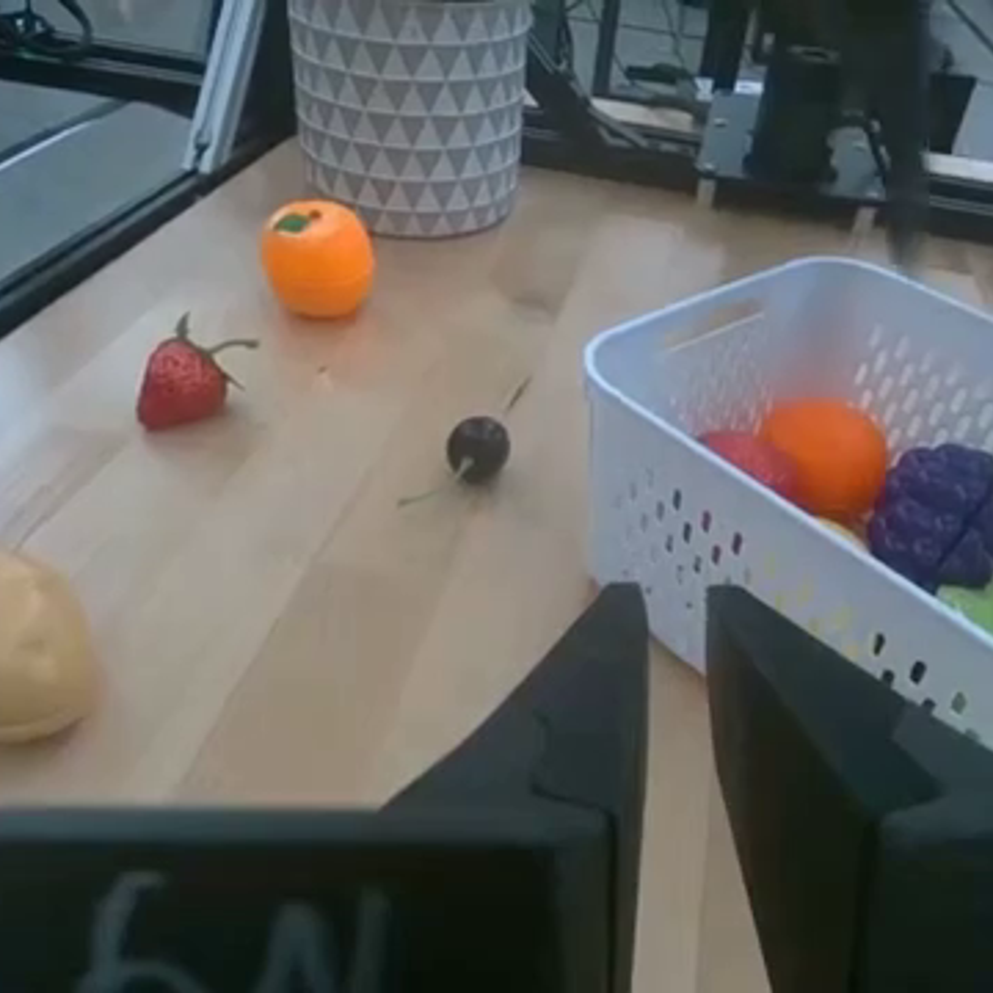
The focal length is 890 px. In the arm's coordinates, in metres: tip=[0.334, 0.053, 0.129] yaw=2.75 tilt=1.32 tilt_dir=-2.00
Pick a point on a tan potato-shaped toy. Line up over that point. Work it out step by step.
Tan potato-shaped toy: pixel (4, 663)
Where the gripper would land: below the image
Error right in the image ≈ -0.144 m
Error up in the image ≈ 0.082 m
Image right, in the arm's axes = (cos(yaw), sin(yaw)) = (cos(2.75), sin(2.75)) = (-0.924, 0.382)
Image up, in the arm's axes = (-sin(yaw), cos(yaw)) = (-0.382, -0.924)
Move = error right × image right + error up × image up = -0.144 × (-0.924, 0.382) + 0.082 × (-0.382, -0.924) = (0.102, -0.131) m
Target = tip + move = (0.334, 0.053) + (0.102, -0.131) = (0.436, -0.078) m
Length of the move = √(0.102² + (-0.131)²) = 0.166 m
Already lined up (within 0.02 m)? 0.166 ≥ 0.02, so no
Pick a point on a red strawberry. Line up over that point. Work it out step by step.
Red strawberry: pixel (186, 382)
Where the gripper would land: below the image
Error right in the image ≈ -0.151 m
Error up in the image ≈ 0.231 m
Image right, in the arm's axes = (cos(yaw), sin(yaw)) = (cos(2.75), sin(2.75)) = (-0.924, 0.382)
Image up, in the arm's axes = (-sin(yaw), cos(yaw)) = (-0.382, -0.924)
Move = error right × image right + error up × image up = -0.151 × (-0.924, 0.382) + 0.231 × (-0.382, -0.924) = (0.051, -0.271) m
Target = tip + move = (0.334, 0.053) + (0.051, -0.271) = (0.385, -0.218) m
Length of the move = √(0.051² + (-0.271)²) = 0.276 m
Already lined up (within 0.02 m)? 0.276 ≥ 0.02, so no
